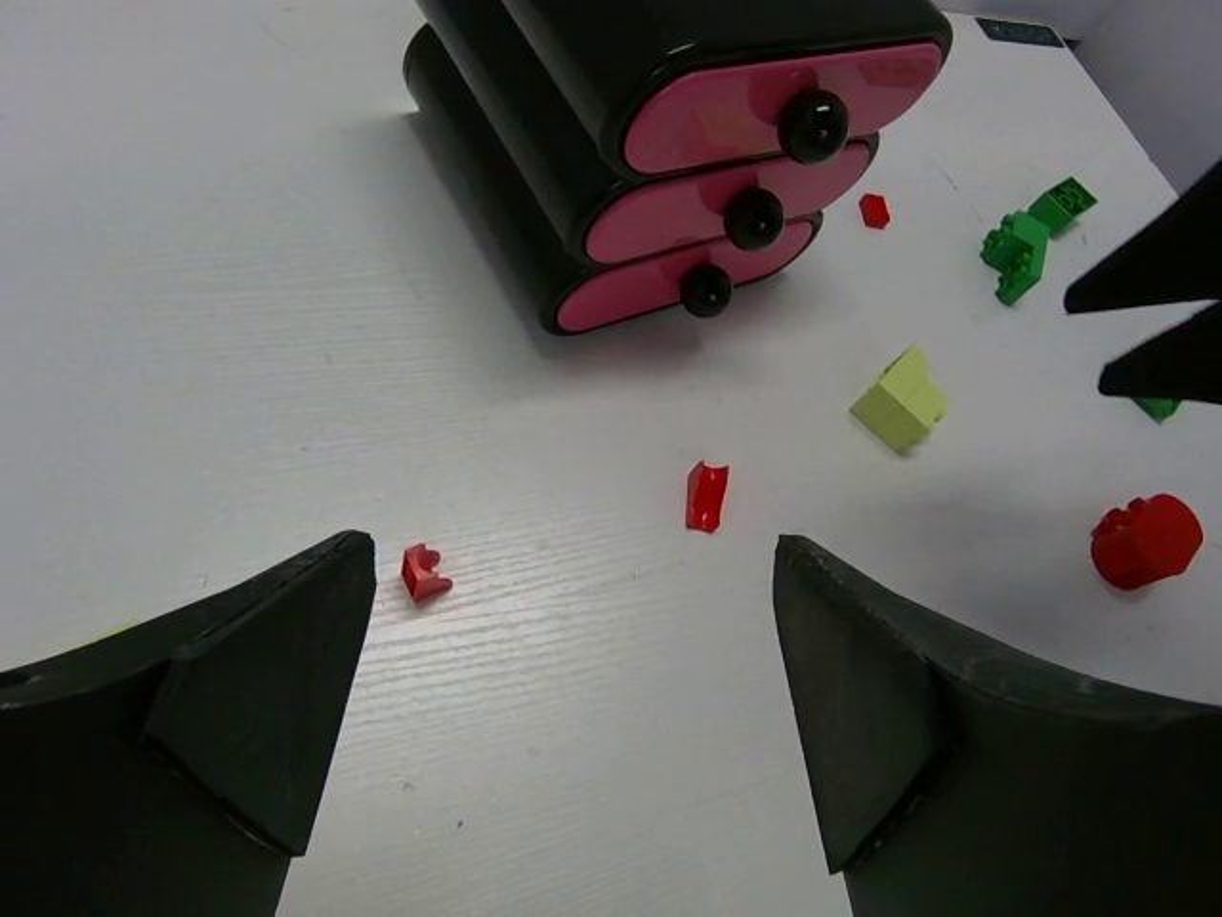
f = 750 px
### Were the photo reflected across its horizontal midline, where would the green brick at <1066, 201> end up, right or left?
Right

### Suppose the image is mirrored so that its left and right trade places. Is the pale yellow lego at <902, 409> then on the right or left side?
Left

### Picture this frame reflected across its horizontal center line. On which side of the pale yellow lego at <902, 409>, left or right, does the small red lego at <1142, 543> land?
Right

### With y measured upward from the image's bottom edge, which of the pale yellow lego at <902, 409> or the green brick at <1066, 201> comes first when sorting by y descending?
The green brick

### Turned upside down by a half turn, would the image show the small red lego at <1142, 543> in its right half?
No

